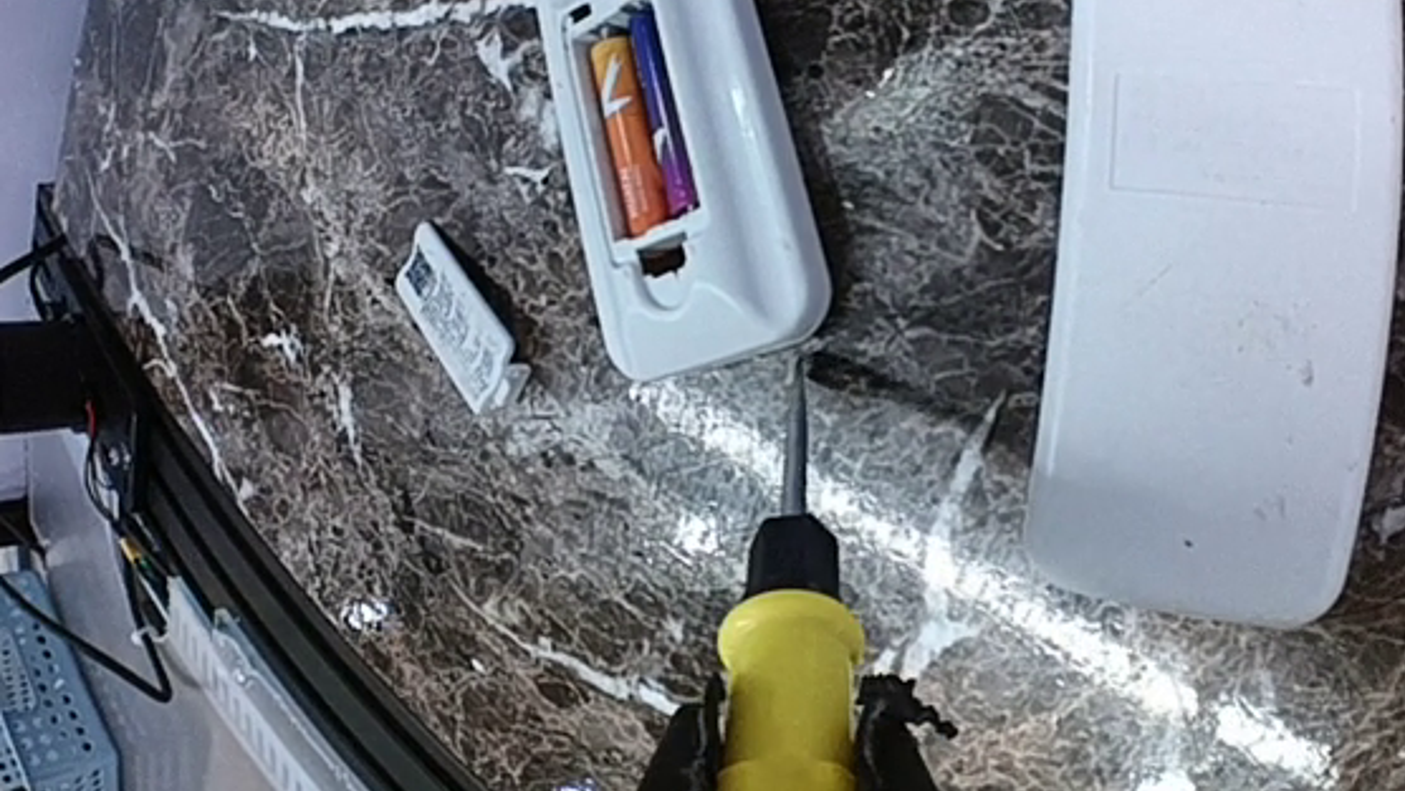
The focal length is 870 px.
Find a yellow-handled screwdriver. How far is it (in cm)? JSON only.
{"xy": [789, 643], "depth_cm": 9.7}
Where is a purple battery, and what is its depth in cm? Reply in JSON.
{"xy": [643, 24], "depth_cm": 16.5}
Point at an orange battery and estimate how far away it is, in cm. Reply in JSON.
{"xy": [625, 125], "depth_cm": 16.8}
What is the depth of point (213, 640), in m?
0.312
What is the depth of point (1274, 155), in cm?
11.2
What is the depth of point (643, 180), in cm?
16.6
